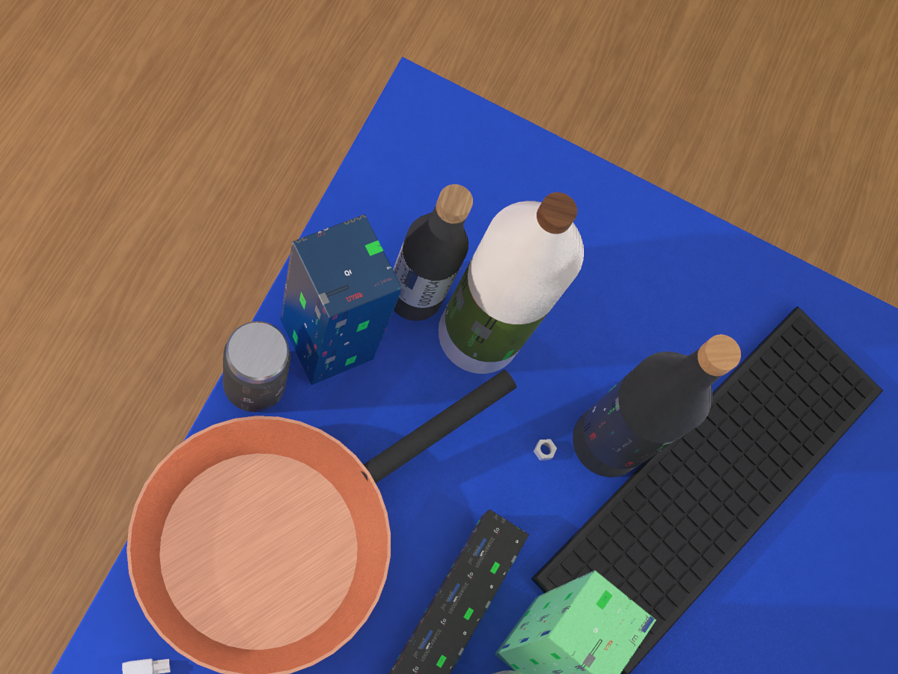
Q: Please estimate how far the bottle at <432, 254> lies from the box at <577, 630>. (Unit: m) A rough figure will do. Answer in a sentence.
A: I'd say 0.4 meters.
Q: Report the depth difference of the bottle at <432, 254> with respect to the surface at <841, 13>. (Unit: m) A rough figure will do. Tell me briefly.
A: Just about -1.3 meters.
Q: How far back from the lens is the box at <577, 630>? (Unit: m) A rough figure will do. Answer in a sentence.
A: The depth is 1.0 meters.
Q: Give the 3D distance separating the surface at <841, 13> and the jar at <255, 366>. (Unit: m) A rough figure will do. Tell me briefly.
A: Best guess: 1.7 meters.
